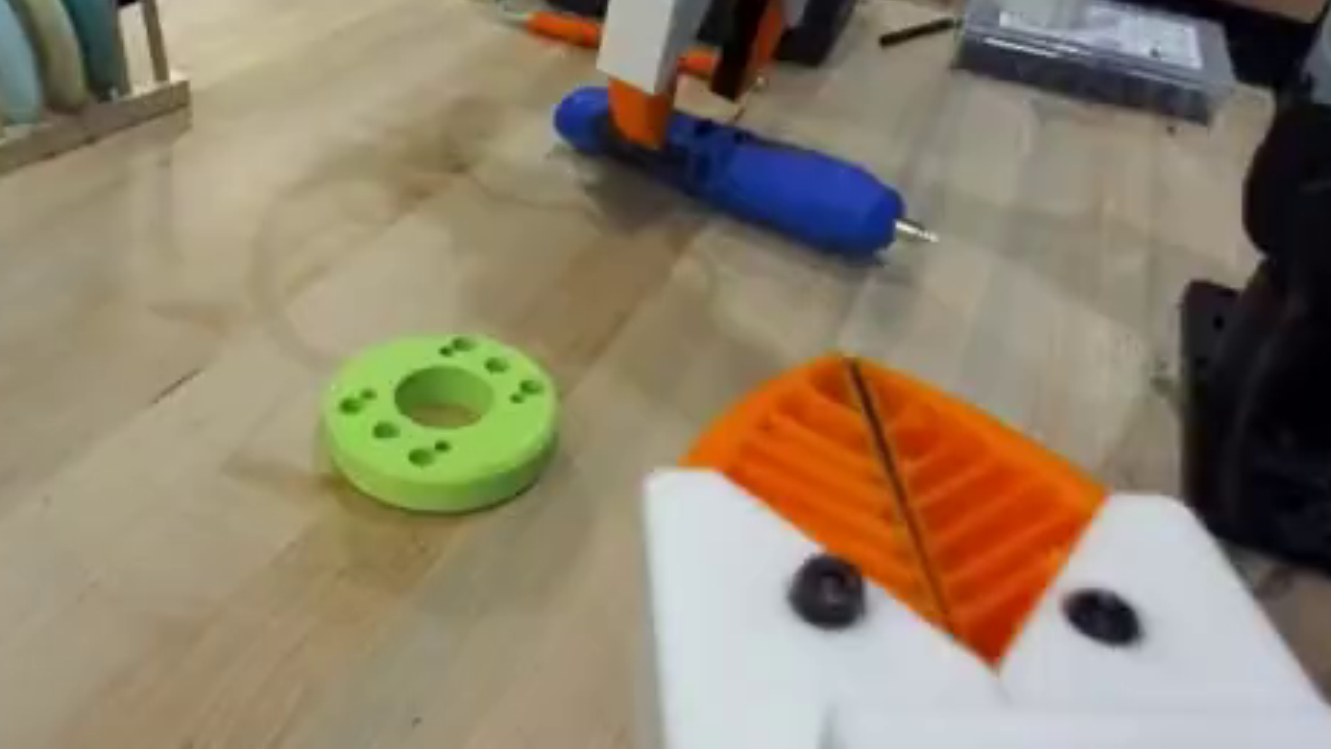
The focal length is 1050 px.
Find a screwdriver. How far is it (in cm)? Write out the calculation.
Position in the image: (796, 191)
Edge pixels: (558, 114), (935, 239)
Span in the image = √((935 − 558)² + (239 − 114)²) = 397 px
True span ≈ 22.3 cm
Depth = focal length × true span ÷ span in the image = 1050 × 22.3 ÷ 397 = 59.0 cm
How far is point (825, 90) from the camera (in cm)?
74.6
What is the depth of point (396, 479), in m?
0.369
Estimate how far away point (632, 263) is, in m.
0.531
